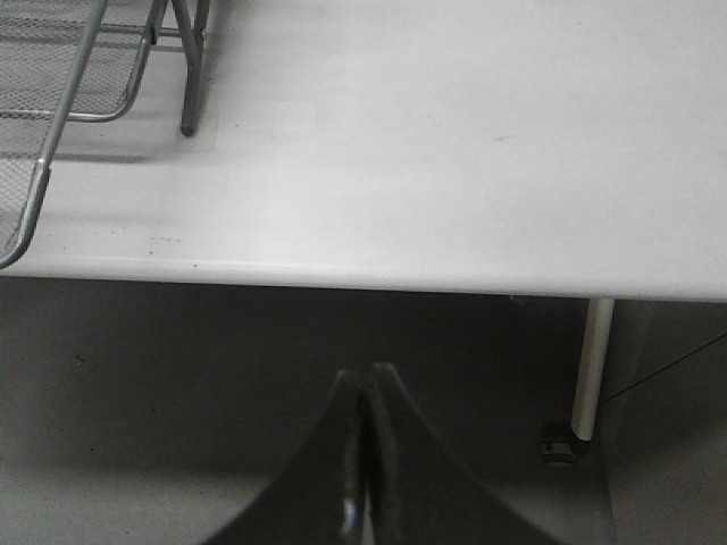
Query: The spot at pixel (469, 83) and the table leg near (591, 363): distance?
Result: 64.7cm.
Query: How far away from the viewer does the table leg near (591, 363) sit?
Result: 94.1cm.
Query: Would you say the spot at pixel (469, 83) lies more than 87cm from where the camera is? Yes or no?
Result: No.
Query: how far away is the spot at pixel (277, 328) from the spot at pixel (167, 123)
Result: 74.9cm.
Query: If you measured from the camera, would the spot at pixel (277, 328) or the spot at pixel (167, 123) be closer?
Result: The spot at pixel (167, 123).
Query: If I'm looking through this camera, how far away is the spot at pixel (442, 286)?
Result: 38.5cm.
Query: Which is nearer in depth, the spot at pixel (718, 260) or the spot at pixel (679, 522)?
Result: The spot at pixel (718, 260).
